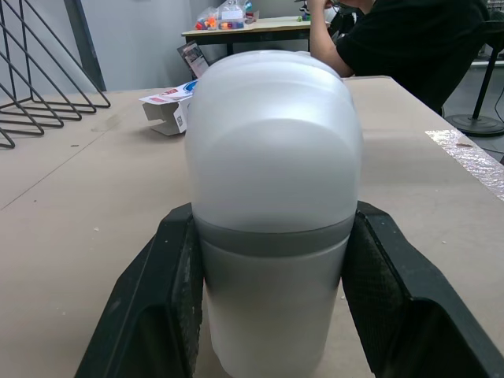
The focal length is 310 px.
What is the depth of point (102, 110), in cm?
45.8
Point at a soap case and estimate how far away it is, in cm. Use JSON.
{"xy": [272, 204], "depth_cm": 6.5}
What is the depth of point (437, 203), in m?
0.202
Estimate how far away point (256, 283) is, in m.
0.073
